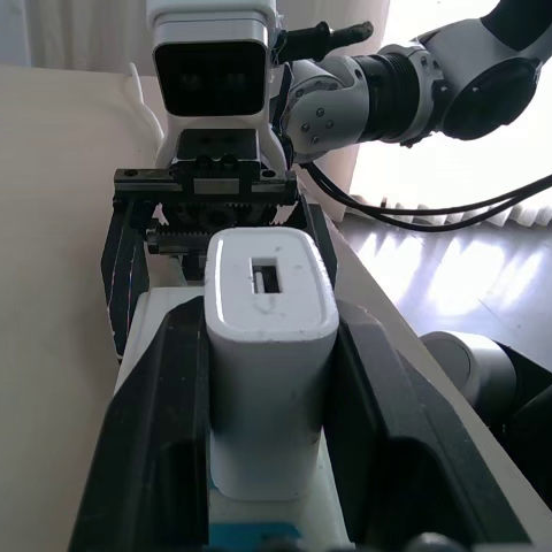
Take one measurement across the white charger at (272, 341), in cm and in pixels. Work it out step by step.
Real span ≈ 5.7 cm
Endpoints: (268, 228), (278, 500)
Span in the image = √((278 - 268)² + (500 - 228)²) = 272 px
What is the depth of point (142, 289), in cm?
17.5
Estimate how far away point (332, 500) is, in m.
0.09
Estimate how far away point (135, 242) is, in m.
0.18
